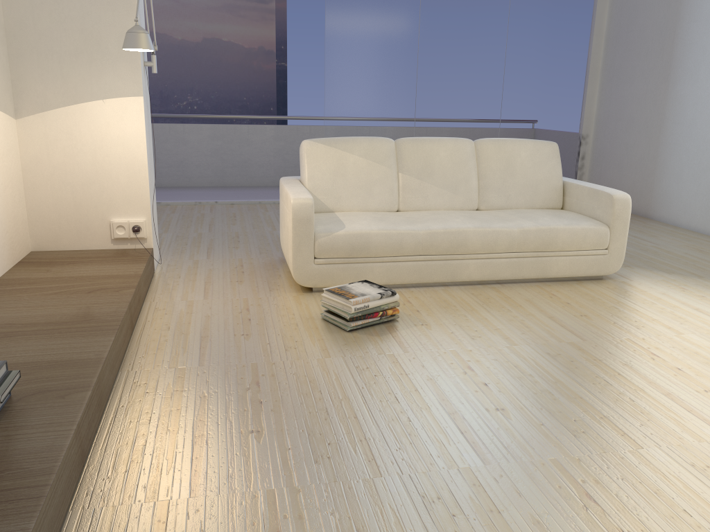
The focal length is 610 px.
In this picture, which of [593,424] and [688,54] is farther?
[688,54]

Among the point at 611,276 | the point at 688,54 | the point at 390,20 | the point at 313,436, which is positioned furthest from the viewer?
the point at 390,20

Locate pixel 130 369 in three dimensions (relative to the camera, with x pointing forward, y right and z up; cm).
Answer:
(254, -93, -43)

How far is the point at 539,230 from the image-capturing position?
3.79 meters

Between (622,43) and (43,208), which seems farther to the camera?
(622,43)

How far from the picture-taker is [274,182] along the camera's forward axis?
7.62 m

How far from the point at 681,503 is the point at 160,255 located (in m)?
3.22

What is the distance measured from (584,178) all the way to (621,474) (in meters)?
5.91

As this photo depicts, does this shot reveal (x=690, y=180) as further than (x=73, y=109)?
Yes

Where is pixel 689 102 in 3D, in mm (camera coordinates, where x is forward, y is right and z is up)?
(5630, 3063, 1495)

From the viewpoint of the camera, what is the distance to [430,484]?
1.83 m

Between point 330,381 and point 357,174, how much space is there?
6.27ft

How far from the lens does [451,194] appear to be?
13.7 ft

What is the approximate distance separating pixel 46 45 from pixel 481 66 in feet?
14.9

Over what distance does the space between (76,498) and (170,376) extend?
2.59 feet

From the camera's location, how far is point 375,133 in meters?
6.62

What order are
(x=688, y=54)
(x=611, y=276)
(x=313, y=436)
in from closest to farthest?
(x=313, y=436) → (x=611, y=276) → (x=688, y=54)

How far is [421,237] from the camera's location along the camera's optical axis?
3.64 meters

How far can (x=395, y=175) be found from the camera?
414 cm

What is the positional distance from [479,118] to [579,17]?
1.55 m

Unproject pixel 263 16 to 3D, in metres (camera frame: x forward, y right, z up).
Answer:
(12.45, -1.85, 5.05)

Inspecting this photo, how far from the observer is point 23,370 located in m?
2.14

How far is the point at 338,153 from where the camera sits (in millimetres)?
4052
